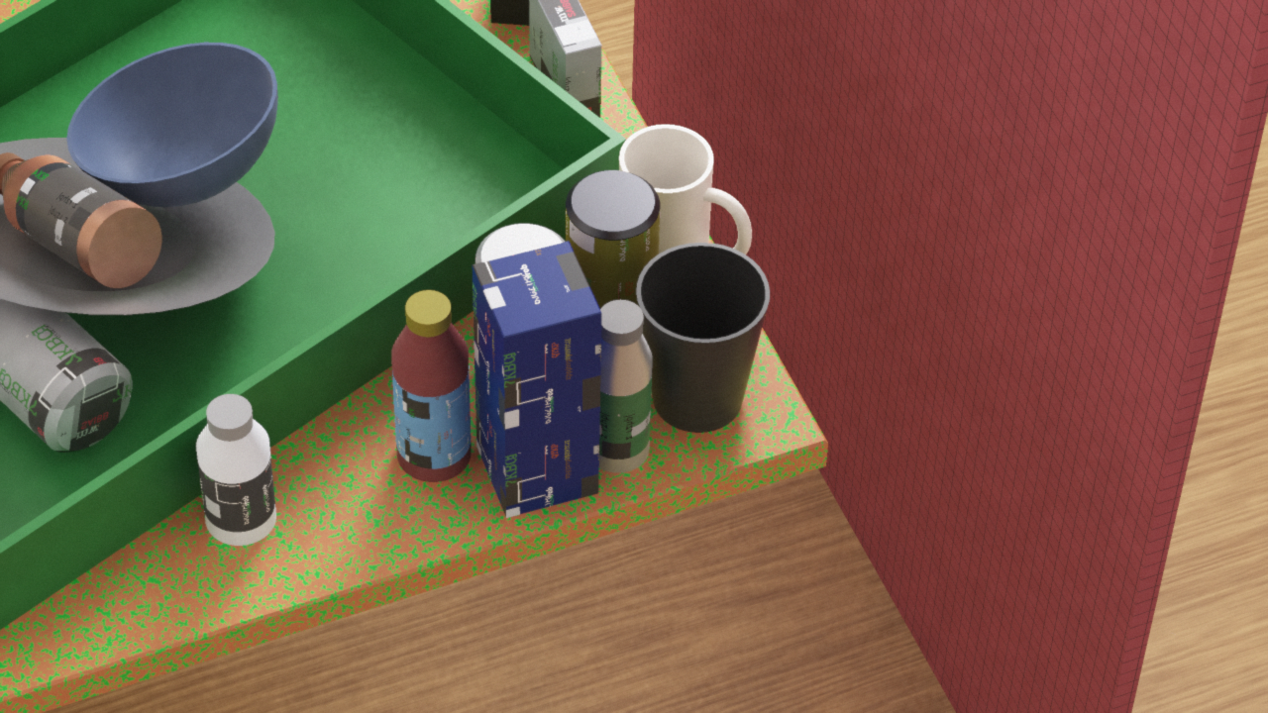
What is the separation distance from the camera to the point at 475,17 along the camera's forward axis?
2.692m

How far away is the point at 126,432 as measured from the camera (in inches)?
94.98

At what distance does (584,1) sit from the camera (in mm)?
3838

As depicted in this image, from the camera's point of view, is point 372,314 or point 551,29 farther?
point 551,29

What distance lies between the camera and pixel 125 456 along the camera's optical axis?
239.9 centimetres

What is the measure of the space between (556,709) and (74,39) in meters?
0.895

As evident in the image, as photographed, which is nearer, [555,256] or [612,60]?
[555,256]

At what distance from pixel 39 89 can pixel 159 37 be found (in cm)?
10.5

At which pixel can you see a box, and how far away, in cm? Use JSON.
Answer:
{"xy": [537, 377], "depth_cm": 227.0}

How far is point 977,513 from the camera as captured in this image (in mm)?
3020

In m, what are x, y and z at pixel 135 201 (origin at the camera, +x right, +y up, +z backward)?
(-0.352, 0.110, -2.439)

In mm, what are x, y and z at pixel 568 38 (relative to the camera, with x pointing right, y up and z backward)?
(-49, 237, -2568)

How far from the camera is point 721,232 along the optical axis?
3492mm

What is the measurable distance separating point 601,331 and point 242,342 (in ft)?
0.999

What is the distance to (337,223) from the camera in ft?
8.348

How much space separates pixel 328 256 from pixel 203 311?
10.2cm

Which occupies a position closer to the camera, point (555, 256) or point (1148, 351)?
point (555, 256)

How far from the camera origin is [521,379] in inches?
89.22
